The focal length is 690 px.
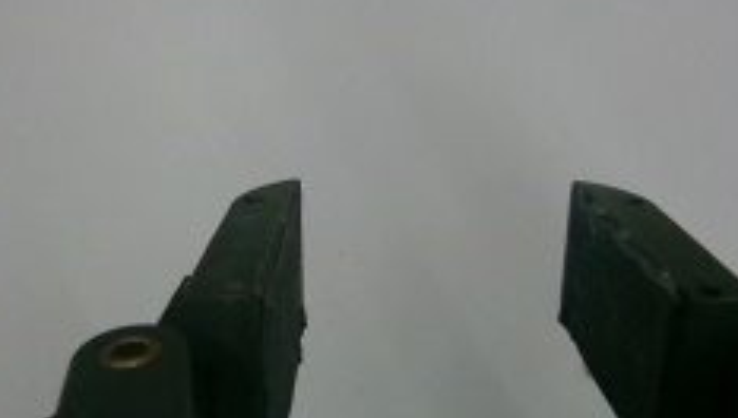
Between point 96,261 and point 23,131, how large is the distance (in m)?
0.052

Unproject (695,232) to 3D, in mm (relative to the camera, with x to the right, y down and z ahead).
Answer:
(109, 8, 228)

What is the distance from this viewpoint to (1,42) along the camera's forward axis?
23.6 cm

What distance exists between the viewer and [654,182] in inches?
9.16

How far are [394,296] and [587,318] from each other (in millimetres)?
122

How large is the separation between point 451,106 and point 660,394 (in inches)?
6.74

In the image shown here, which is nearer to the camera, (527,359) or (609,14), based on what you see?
(527,359)

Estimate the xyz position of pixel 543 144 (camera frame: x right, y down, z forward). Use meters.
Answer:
(0.060, -0.022, 0.235)

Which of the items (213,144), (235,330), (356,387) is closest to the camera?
(235,330)

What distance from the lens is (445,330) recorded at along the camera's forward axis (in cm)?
21.3

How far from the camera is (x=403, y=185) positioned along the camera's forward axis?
0.745 feet

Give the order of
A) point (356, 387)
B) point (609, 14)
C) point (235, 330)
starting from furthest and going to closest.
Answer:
point (609, 14) → point (356, 387) → point (235, 330)

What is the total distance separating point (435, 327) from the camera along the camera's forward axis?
0.213m

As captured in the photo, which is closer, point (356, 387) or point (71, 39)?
point (356, 387)

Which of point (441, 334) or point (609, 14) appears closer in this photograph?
point (441, 334)

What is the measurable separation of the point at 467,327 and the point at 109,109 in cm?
13.8

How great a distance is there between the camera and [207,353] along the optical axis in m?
0.074

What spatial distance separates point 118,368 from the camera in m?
0.067

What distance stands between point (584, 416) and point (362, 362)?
0.068m

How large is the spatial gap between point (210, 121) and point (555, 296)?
126 mm

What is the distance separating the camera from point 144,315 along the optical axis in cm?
21.0

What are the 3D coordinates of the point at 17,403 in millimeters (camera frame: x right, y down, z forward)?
(-101, 56, 200)

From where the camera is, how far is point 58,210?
0.218m
